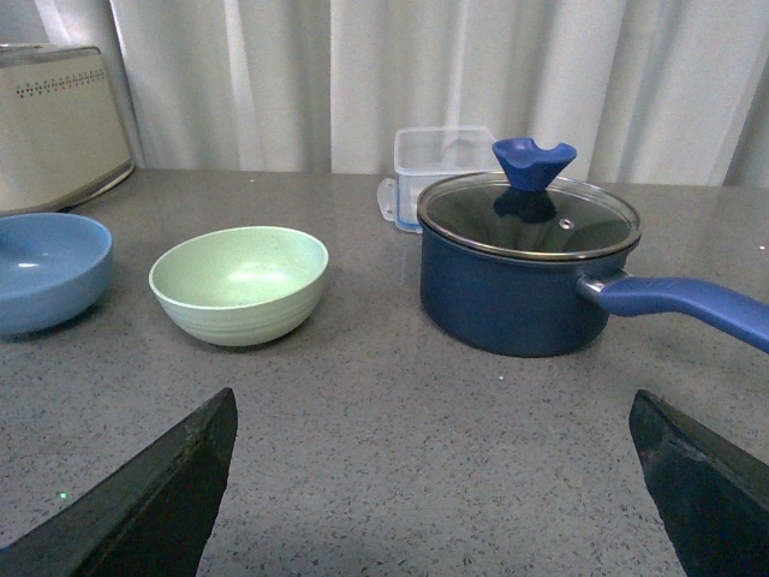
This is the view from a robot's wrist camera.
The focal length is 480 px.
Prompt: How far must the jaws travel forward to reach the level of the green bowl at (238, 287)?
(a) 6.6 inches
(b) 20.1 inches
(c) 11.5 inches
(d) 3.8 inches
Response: c

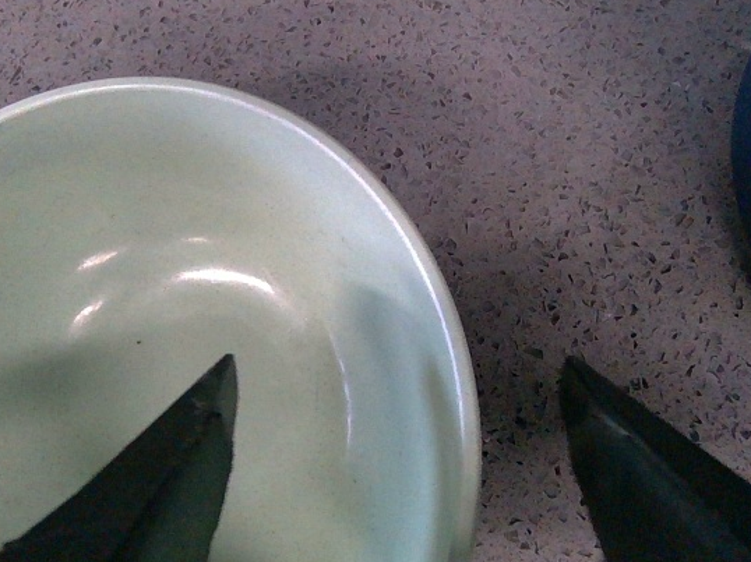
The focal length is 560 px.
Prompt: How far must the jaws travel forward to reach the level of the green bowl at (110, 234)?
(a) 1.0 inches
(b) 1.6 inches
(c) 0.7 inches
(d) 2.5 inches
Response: b

